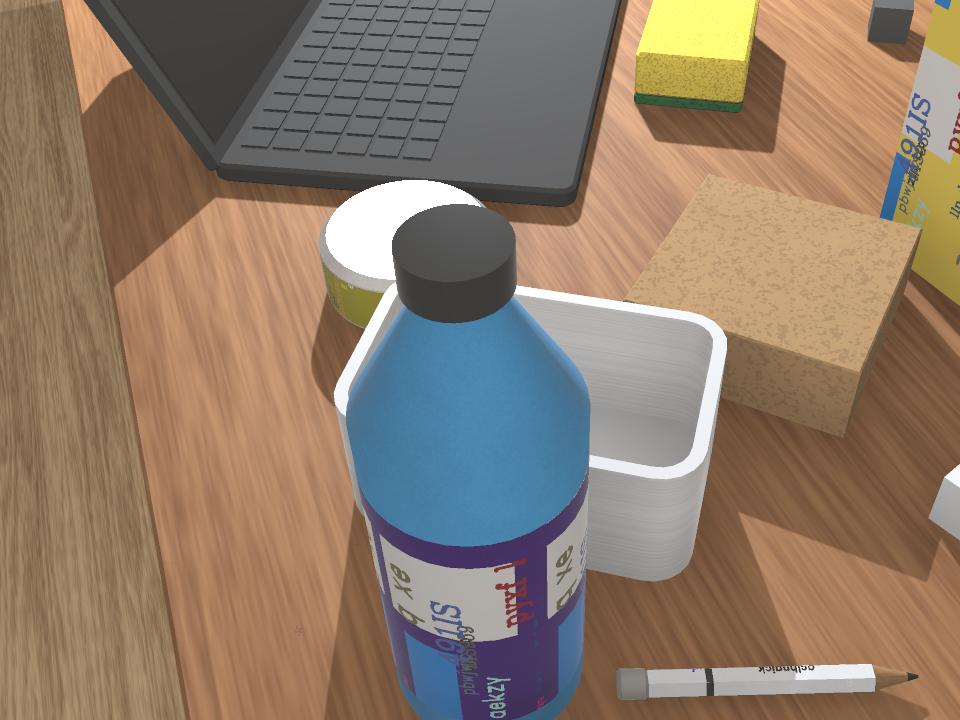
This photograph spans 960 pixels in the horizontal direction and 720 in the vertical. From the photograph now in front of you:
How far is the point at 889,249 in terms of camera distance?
1.594 feet

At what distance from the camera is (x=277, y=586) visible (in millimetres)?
423

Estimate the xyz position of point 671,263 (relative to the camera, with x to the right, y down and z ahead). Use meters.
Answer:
(0.085, -0.043, 0.487)

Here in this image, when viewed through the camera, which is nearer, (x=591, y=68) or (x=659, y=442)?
(x=659, y=442)

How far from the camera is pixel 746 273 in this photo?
18.87 inches

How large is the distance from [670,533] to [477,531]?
0.422ft

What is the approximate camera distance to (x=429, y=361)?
0.271 metres

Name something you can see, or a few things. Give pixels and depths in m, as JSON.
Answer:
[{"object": "bottle", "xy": [474, 479], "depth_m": 0.278}, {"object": "pencil", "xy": [756, 680], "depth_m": 0.374}]

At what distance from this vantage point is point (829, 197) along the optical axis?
0.579 metres

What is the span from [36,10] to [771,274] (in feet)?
7.688

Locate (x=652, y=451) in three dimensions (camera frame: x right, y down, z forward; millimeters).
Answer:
(72, 38, 457)

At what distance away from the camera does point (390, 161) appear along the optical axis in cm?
60.3

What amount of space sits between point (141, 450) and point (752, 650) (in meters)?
0.268

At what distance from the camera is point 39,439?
1493 mm

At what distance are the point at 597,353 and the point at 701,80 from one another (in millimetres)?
251

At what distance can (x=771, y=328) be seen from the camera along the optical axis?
0.454m

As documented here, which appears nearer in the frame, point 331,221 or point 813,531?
point 813,531
